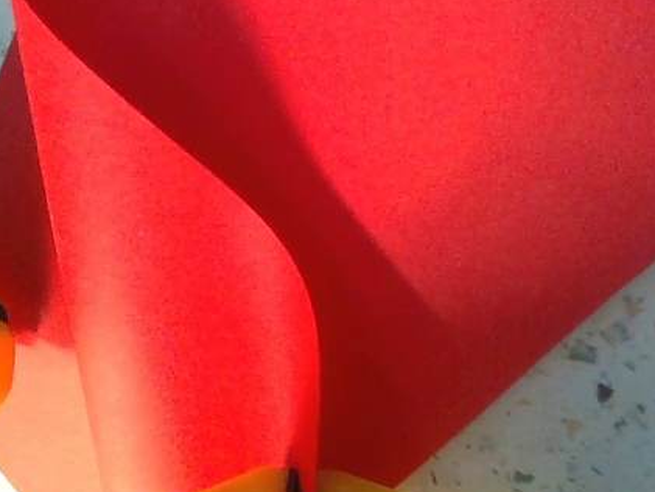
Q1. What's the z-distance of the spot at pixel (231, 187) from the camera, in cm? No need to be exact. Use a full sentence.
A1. Looking through the camera, the spot at pixel (231, 187) is about 9 centimetres away.

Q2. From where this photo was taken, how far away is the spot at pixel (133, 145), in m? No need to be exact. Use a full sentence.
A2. The spot at pixel (133, 145) lies at roughly 0.09 metres from the camera.

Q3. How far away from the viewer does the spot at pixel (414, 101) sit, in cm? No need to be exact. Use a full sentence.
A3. The camera sees the spot at pixel (414, 101) at a depth of 8 centimetres.

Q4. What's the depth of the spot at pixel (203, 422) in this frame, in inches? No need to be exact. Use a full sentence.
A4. Measured from the camera, the spot at pixel (203, 422) is 4 inches away.

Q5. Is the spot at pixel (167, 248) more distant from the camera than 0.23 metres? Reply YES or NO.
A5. NO

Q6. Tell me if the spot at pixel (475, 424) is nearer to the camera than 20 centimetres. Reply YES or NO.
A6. YES

